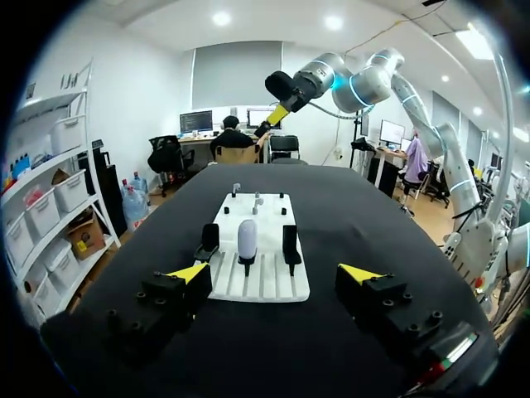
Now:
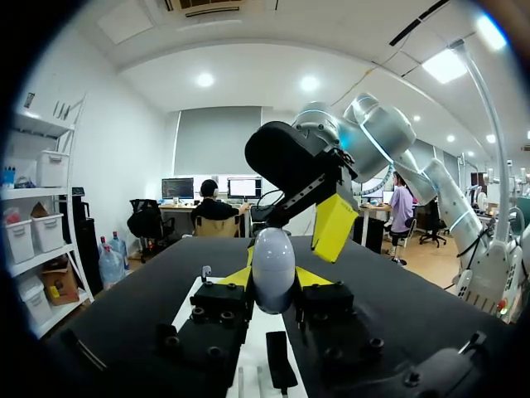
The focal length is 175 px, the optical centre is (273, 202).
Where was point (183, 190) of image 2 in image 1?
[202, 123]
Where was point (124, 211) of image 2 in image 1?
[143, 151]
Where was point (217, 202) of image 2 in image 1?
[237, 133]
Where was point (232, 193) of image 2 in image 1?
[251, 123]
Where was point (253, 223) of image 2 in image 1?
[272, 152]
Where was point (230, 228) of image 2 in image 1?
[250, 156]
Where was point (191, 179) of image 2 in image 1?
[210, 112]
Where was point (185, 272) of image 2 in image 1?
[217, 191]
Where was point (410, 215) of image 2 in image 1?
[424, 169]
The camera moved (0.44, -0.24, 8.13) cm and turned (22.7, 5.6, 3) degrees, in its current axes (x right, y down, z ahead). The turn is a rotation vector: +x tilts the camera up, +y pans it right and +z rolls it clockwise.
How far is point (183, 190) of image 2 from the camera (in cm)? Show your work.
Same point in image 1: (202, 123)
Lens distortion: too large to triangulate
Estimated depth ≈ 245.8 cm
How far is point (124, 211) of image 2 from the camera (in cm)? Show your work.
Same point in image 1: (143, 151)
Lens distortion: too large to triangulate
Estimated depth ≈ 171.8 cm
